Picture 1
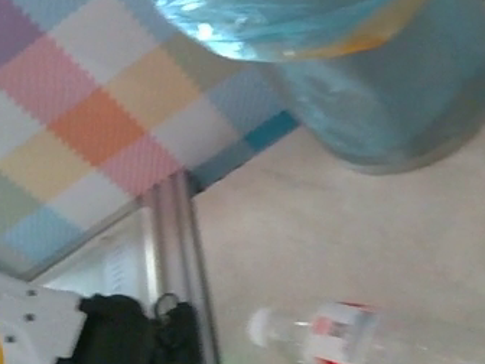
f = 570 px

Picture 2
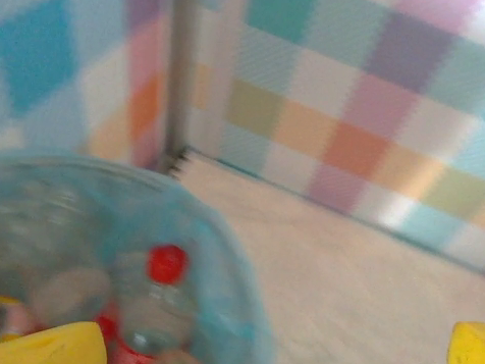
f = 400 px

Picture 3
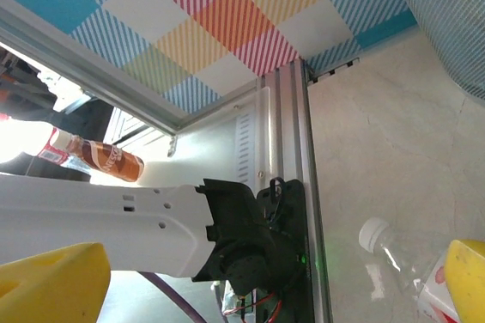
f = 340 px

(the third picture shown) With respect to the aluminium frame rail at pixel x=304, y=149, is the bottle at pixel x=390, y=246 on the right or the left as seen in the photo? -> right
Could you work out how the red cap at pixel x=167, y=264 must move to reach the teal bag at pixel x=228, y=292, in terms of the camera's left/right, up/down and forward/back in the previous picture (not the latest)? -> right by 0.053 m, down by 0.009 m and back by 0.049 m
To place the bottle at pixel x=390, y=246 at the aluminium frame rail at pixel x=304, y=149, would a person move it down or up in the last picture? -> up
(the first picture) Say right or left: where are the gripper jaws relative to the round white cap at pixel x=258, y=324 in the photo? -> right
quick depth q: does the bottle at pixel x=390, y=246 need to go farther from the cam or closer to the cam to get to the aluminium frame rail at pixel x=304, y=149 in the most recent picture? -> farther
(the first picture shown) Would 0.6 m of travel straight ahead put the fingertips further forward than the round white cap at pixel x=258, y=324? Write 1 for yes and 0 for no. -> 1
